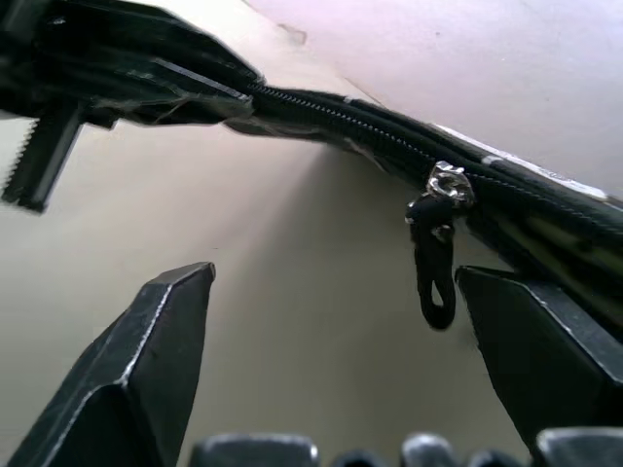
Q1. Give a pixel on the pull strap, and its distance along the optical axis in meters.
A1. (435,268), 0.10 m

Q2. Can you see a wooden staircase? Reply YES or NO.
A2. NO

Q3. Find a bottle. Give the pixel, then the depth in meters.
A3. bottle not visible

